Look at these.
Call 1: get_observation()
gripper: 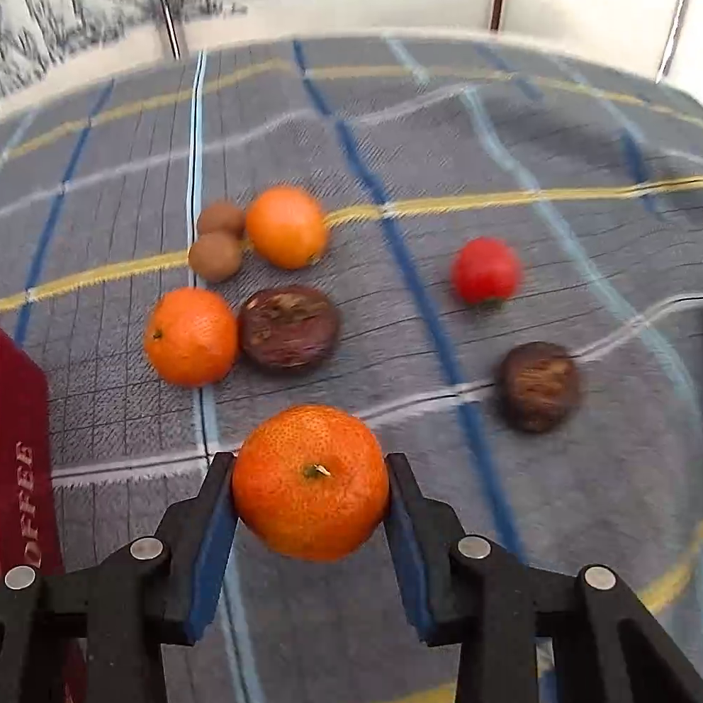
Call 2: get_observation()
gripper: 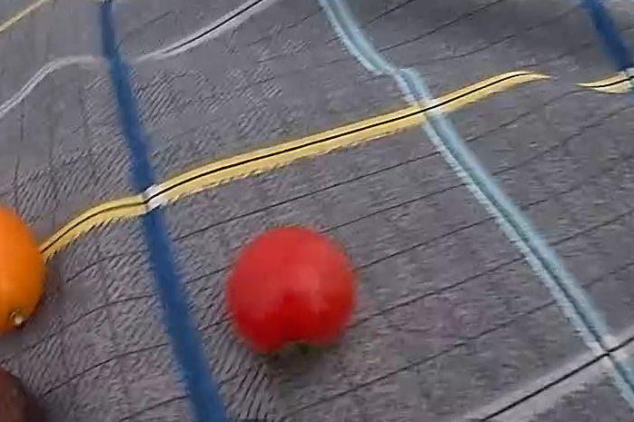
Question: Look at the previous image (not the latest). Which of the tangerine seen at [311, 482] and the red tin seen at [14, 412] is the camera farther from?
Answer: The red tin.

